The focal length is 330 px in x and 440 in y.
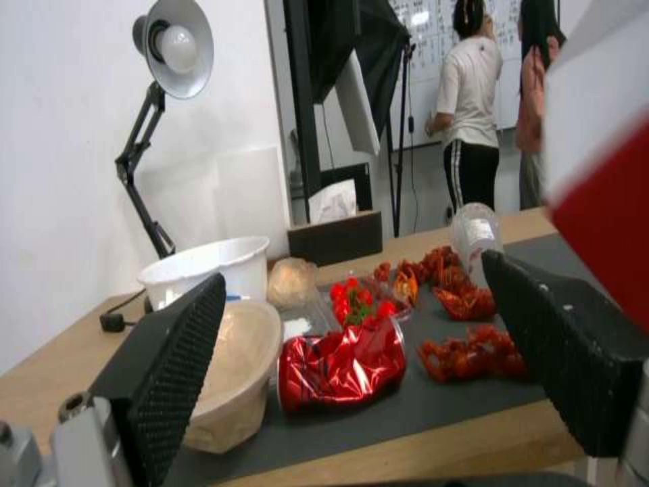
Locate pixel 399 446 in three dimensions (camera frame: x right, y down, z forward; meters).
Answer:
(0.061, 0.123, 0.275)

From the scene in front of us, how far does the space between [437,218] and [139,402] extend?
3164mm

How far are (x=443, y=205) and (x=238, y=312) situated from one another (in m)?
2.883

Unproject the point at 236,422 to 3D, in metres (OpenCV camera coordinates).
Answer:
(-0.077, 0.111, 0.282)

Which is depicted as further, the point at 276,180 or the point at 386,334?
the point at 276,180

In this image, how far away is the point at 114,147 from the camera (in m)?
0.797

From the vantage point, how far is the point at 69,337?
2.113 feet

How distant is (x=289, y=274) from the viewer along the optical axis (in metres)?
0.580

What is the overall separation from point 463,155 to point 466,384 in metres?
2.030

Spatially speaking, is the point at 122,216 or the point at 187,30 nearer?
the point at 187,30

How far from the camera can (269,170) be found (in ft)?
2.628

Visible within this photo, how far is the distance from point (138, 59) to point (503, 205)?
299.6 cm

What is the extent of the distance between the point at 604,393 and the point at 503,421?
9.49 inches

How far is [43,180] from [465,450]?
98.8cm

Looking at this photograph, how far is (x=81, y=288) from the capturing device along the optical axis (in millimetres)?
837

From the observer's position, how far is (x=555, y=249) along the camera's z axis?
606 millimetres

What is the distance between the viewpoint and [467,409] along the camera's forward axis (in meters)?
0.299

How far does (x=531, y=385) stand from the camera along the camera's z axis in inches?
12.24

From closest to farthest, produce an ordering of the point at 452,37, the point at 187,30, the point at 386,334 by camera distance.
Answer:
1. the point at 386,334
2. the point at 187,30
3. the point at 452,37

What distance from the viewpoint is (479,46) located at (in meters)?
2.003

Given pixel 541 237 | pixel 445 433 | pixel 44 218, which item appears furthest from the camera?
pixel 44 218

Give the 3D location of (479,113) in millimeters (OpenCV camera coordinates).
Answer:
(965, -642, 2067)

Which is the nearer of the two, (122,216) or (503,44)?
(122,216)
